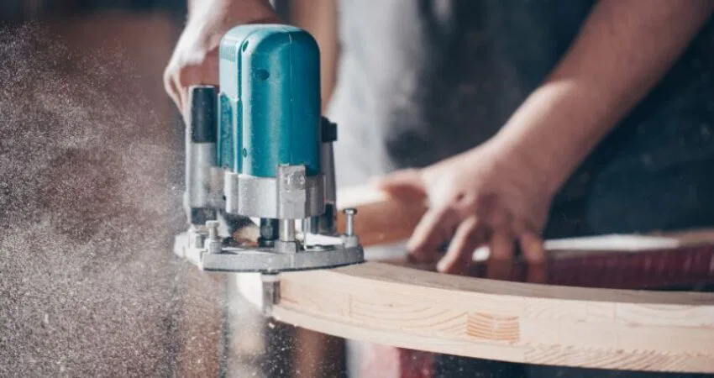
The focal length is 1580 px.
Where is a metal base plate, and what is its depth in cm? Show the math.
Pixel: (274, 256)
Opposite edges: (183, 256), (363, 256)
Size in pixels = 363 − 183 = 180 px
True size ≈ 16.0 cm
Distance = focal length × true size ÷ size in pixels = 1580 × 16.0 ÷ 180 = 140.4 cm
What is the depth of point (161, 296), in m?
1.882
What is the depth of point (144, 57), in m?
1.787
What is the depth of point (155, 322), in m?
1.846
